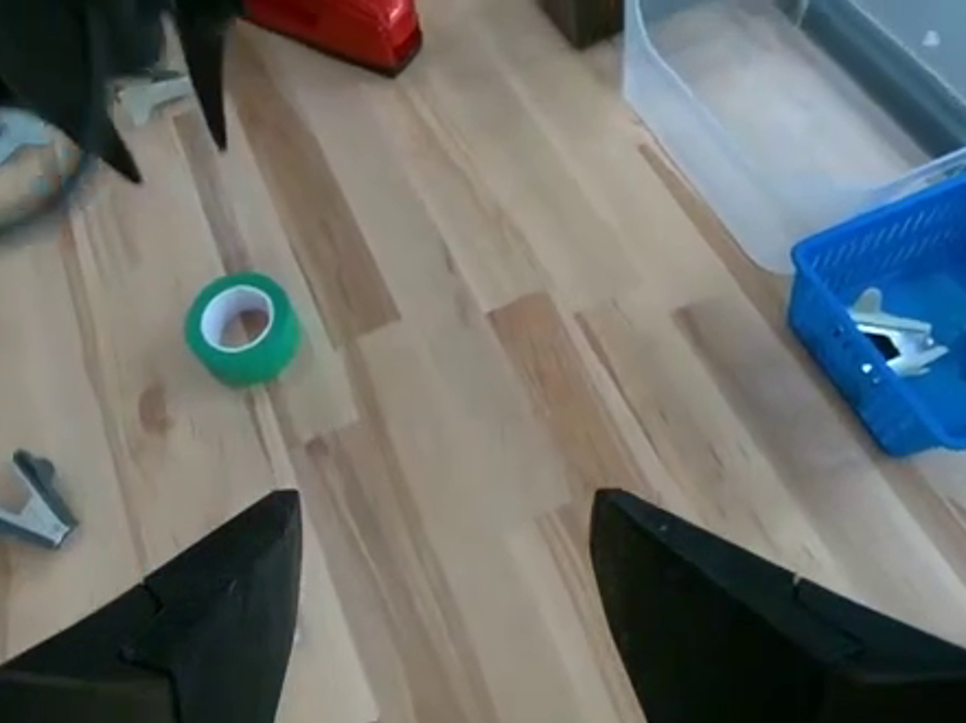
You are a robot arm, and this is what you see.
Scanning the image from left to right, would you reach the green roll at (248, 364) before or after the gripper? before
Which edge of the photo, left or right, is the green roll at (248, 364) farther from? right
